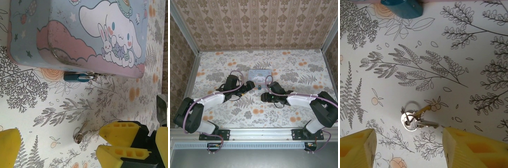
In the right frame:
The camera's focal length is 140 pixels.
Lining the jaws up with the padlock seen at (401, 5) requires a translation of 5 millimetres left and 77 millimetres up.
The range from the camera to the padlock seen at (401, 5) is 102 millimetres.
